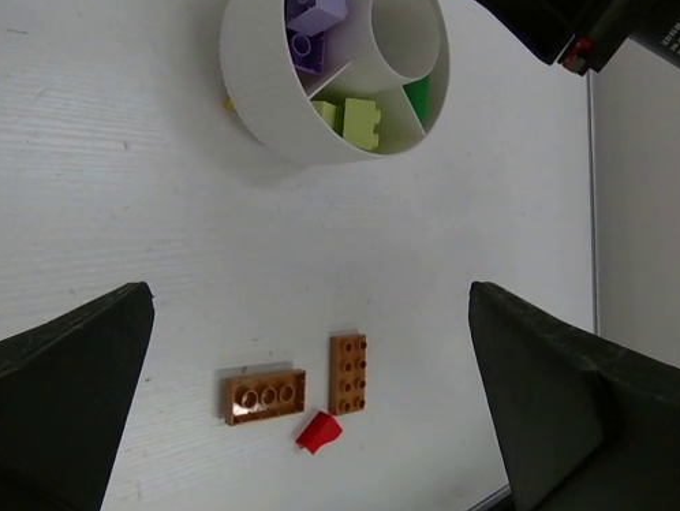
Give the depth of the dish at 245,66 relative to the camera.
A. 319 millimetres B. 192 millimetres C. 70 millimetres D. 116 millimetres
Answer:
A.
How far into the scene is the spot at 25,138, counting from the camera?
A. 60 millimetres B. 288 millimetres C. 27 millimetres D. 131 millimetres
Answer:
B.
please estimate depth for the spot at 400,484
A. 502 millimetres B. 288 millimetres
Answer:
A.
Find the real distance, not the image one, between the dish at 245,66 and the spot at 389,160.
A. 194 millimetres B. 923 millimetres C. 2016 millimetres D. 423 millimetres
Answer:
A.
What is the distance between the camera and the spot at 318,205?
A. 427 millimetres B. 802 millimetres C. 1506 millimetres D. 228 millimetres
Answer:
A.
The spot at 104,89 is further than the spot at 664,41 by how much?
A. 58 millimetres B. 99 millimetres C. 170 millimetres D. 291 millimetres
Answer:
A.
Need to know the nearer one: the spot at 183,275 or the spot at 389,160.
A. the spot at 183,275 B. the spot at 389,160
Answer:
A.
